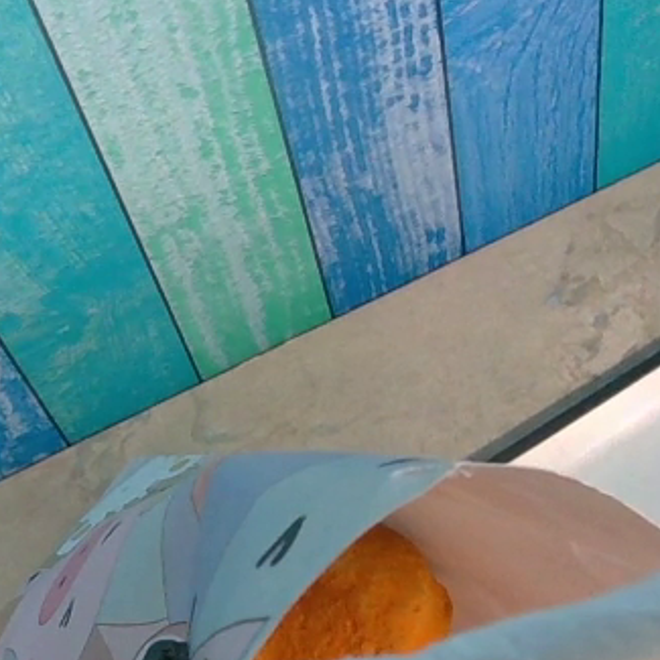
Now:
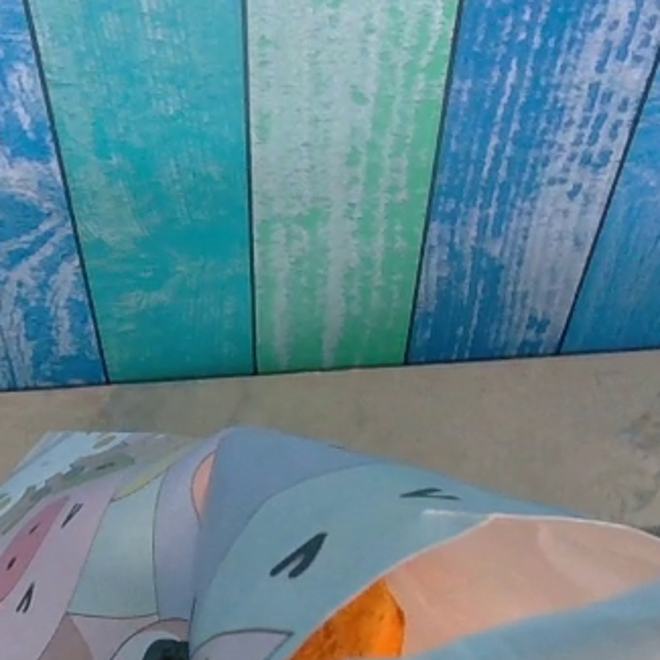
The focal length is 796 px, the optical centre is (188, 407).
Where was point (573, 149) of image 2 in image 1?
[397, 65]
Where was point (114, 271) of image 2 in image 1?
[33, 337]
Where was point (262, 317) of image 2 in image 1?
[186, 327]
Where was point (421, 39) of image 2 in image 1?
[222, 20]
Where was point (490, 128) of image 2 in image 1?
[316, 76]
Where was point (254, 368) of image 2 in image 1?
[198, 377]
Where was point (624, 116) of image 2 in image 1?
[427, 20]
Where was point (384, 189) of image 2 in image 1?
[247, 166]
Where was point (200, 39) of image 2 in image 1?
[25, 94]
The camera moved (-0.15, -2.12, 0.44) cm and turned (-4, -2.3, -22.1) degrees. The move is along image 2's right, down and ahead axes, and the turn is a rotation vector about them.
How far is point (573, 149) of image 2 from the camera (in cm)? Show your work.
In image 1: (397, 65)
Lens distortion: small
Corrected for the turn = (397, 65) rotated by (4, 2.3, 22.1) degrees = (567, 109)
Disparity in y = 109 − 149 = -40 px
Pixels from centre = 109 − 407 = -298 px
Depth = (focal length × move down − pixels from centre × move ahead) ÷ disparity = (796 × (-2.12) − (-298) × 0.44) ÷ (-40) = (-1687.52 − (-131.12)) ÷ (-40) = -1556.4 ÷ (-40) = 38.9 cm
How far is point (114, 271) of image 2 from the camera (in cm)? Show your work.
In image 1: (33, 337)
Lens distortion: small
Corrected for the turn = (33, 337) rotated by (4, 2.3, 22.1) degrees = (112, 235)
Disparity in y = 235 − 271 = -36 px
Pixels from centre = 235 − 407 = -172 px
Depth = (focal length × move down − pixels from centre × move ahead) ÷ disparity = (796 × (-2.12) − (-172) × 0.44) ÷ (-36) = (-1687.52 − (-75.68)) ÷ (-36) = -1611.84 ÷ (-36) = 44.8 cm
